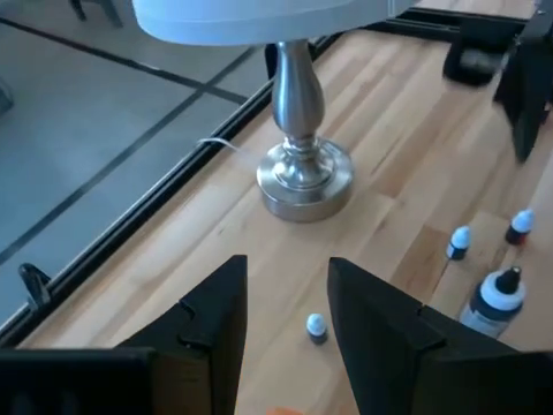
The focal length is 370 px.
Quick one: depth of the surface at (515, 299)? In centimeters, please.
29.2 centimeters
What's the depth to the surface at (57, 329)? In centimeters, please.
44.4 centimeters
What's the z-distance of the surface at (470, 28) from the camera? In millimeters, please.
306 millimeters
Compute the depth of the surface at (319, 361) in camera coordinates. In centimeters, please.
37.5 centimeters
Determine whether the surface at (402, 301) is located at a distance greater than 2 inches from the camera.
yes
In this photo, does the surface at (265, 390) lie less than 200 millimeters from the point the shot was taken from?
no
